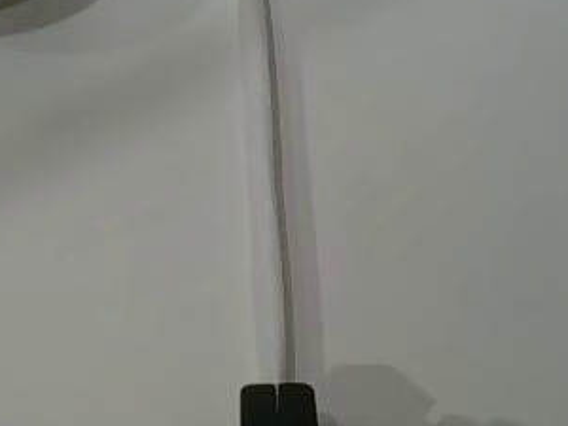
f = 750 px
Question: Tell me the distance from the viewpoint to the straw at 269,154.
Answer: Around 23.2 cm

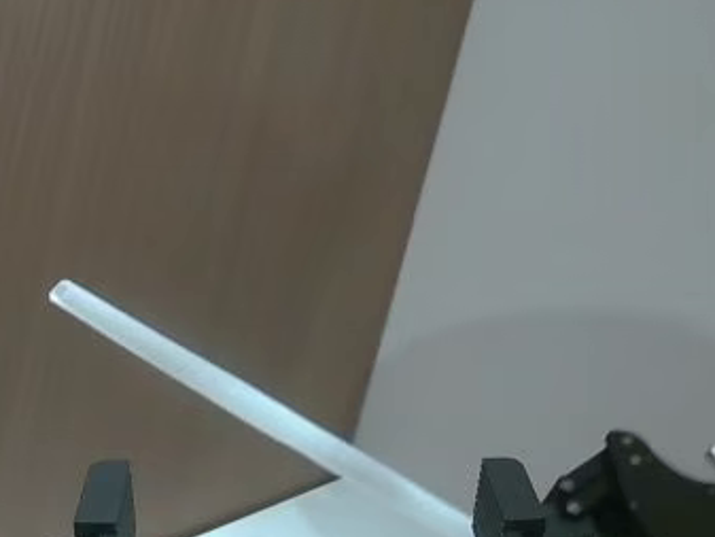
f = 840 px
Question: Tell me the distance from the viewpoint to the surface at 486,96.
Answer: Around 78.9 cm

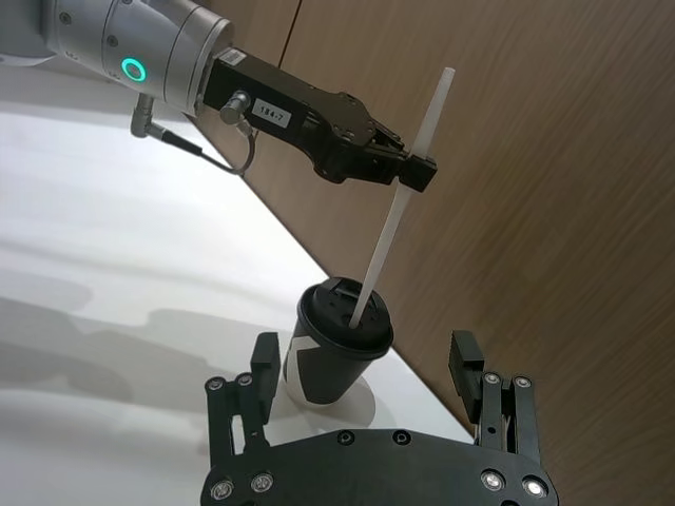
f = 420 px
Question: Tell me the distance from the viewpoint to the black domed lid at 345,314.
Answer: Around 35.2 cm

